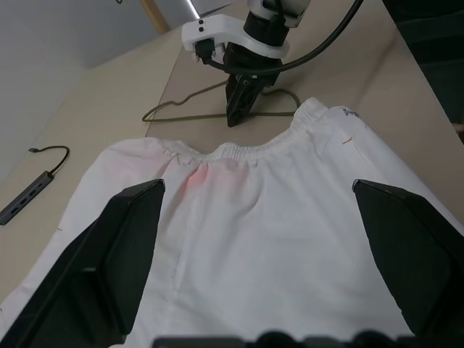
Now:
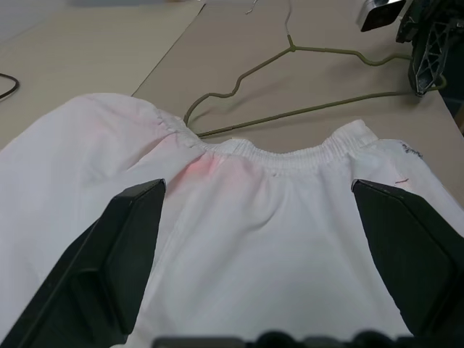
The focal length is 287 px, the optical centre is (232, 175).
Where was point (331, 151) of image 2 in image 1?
[296, 132]
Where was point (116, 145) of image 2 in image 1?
[137, 179]
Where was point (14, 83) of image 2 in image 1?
[65, 150]
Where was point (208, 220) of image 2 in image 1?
[207, 216]
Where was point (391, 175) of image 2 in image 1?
[340, 137]
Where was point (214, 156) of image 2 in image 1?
[208, 164]
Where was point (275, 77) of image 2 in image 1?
hidden
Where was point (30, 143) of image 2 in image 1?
[82, 196]
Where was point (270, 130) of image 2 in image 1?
[251, 126]
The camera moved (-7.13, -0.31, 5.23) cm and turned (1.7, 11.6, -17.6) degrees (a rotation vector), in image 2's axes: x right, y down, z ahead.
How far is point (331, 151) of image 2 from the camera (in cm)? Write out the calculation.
Match in image 1: (296, 132)
Lens distortion: small
Without the rotation = (296, 132) rotated by (-1.7, -11.6, 17.6) degrees = (246, 154)
Parallax in x = 246 − 331 = -85 px
Pixels from centre = 246 − 232 = 14 px
Depth = (focal length × move right − pixels from centre × move ahead) / parallax = (287 × (-7.13) − 14 × 5.23) / (-85) = (-2046.31 − 73.22) / (-85) = -2119.53 / (-85) = 24.9 cm
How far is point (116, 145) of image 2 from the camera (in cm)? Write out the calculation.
Match in image 1: (137, 179)
Lens distortion: small
Without the rotation = (137, 179) rotated by (-1.7, -11.6, 17.6) degrees = (70, 147)
Parallax in x = 70 − 116 = -46 px
Pixels from centre = 70 − 232 = -162 px
Depth = (focal length × move right − pixels from centre × move ahead) / parallax = (287 × (-7.13) − (-162) × 5.23) / (-46) = (-2046.31 − (-847.26)) / (-46) = -1199.05 / (-46) = 26.1 cm
